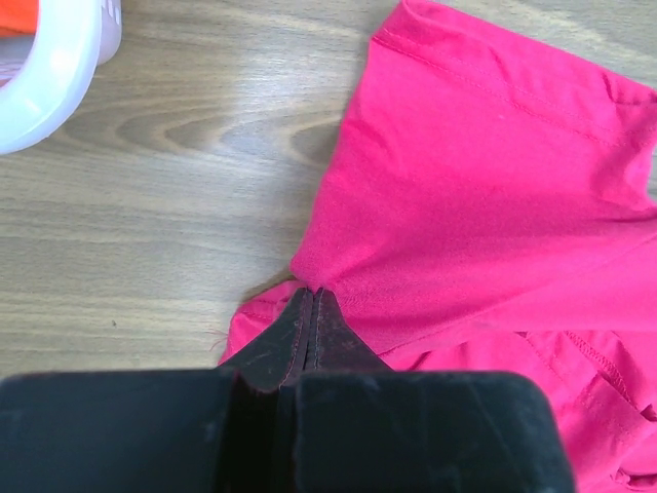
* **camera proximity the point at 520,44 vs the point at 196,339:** the point at 520,44
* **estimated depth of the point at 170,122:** 0.200 m
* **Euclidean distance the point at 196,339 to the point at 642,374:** 0.266 m
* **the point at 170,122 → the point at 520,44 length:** 0.177 m
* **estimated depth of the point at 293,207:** 0.215 m
